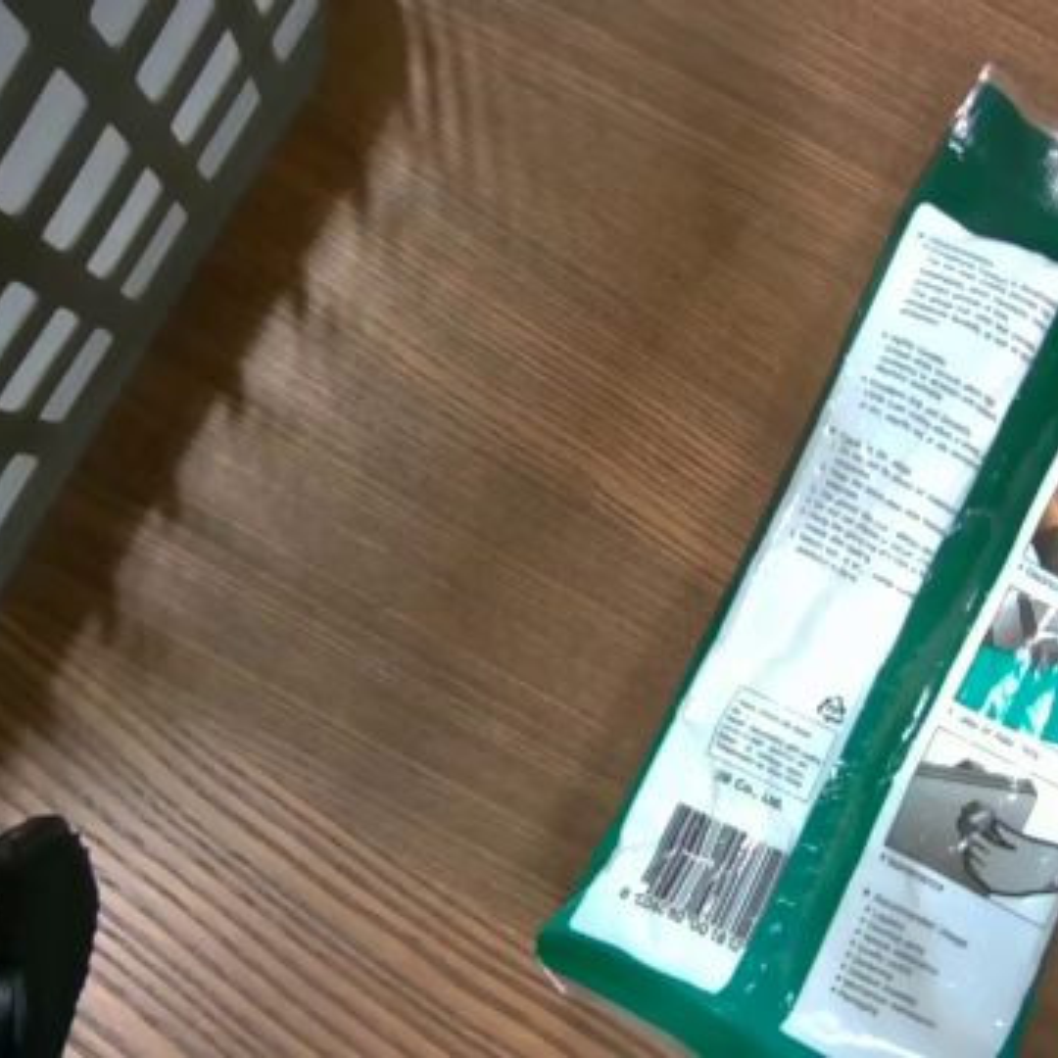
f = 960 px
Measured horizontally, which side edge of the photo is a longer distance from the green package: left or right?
Left
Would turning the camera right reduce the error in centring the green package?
Yes
